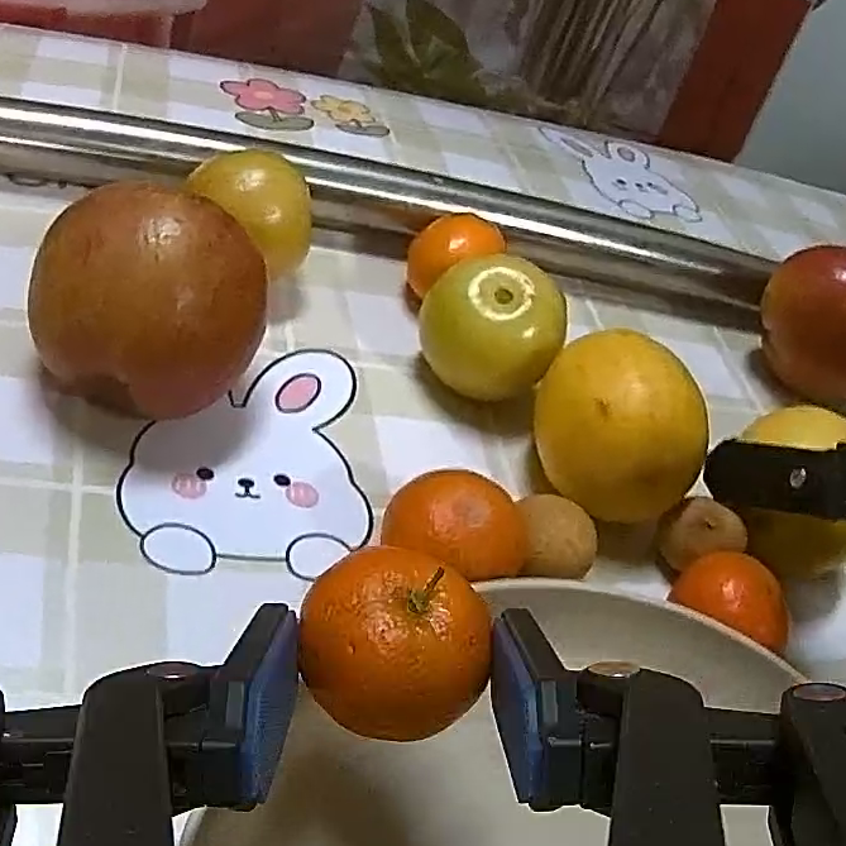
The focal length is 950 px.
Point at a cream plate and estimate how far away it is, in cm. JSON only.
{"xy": [376, 818], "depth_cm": 19.2}
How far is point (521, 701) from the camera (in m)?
0.118
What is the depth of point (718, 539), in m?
0.273
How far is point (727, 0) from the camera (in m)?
0.695
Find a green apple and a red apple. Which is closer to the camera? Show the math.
Green apple: at (495, 316), depth ≈ 29.0 cm
Red apple: at (825, 310), depth ≈ 35.0 cm
Depths: 29.0 < 35.0
Closer: green apple
